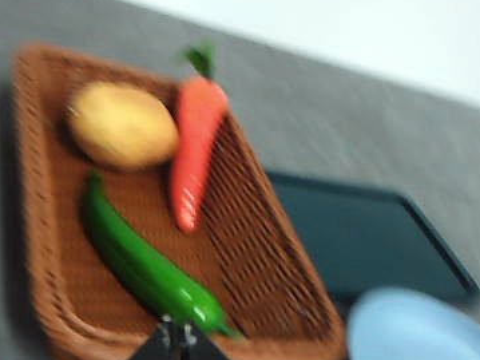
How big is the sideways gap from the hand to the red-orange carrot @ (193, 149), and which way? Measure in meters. right by 0.011 m
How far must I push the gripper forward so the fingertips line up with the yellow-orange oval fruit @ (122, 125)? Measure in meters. approx. 0.322 m
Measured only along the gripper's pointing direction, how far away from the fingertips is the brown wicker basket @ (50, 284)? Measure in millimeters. approx. 160 mm
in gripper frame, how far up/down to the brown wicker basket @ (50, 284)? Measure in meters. down by 0.067 m
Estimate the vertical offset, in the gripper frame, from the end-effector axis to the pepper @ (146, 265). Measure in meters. down by 0.089 m
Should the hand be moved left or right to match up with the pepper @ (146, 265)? left
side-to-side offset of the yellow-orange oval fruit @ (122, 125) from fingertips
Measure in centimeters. left by 4.1 cm
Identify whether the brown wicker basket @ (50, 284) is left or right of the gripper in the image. left
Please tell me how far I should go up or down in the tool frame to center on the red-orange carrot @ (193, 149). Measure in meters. down by 0.044 m
